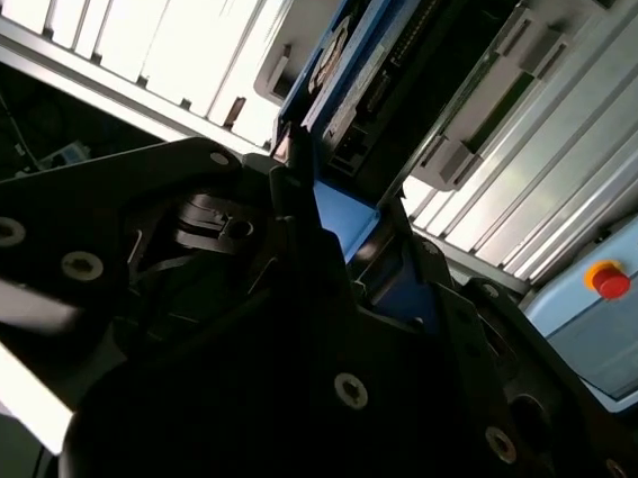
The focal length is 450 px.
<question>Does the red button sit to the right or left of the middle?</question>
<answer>right</answer>
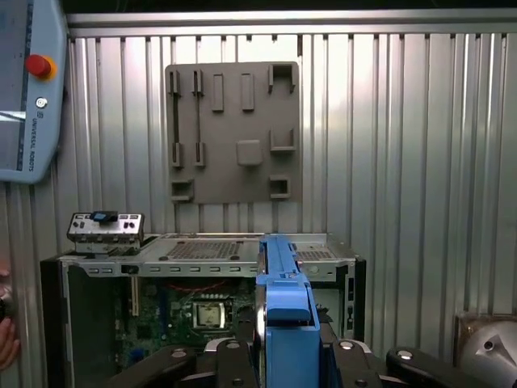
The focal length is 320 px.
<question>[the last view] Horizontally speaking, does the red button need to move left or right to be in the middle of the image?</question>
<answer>right</answer>
